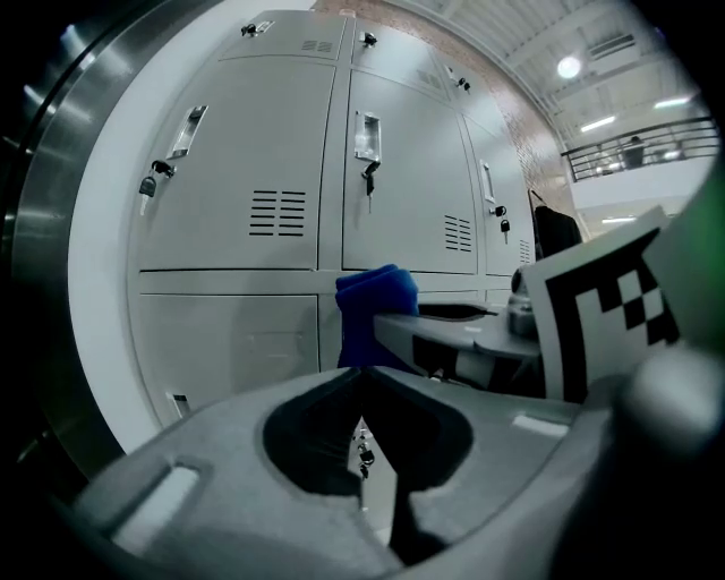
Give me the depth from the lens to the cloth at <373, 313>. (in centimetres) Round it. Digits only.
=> 15
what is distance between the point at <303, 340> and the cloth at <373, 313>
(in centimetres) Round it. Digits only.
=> 11
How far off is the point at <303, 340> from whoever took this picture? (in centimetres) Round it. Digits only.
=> 21
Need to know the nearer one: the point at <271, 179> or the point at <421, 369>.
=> point at <421, 369>
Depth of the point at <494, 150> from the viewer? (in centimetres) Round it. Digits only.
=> 32
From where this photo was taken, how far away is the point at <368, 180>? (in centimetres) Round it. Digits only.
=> 20
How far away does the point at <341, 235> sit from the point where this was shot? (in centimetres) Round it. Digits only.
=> 22
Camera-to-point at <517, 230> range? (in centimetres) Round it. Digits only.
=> 35
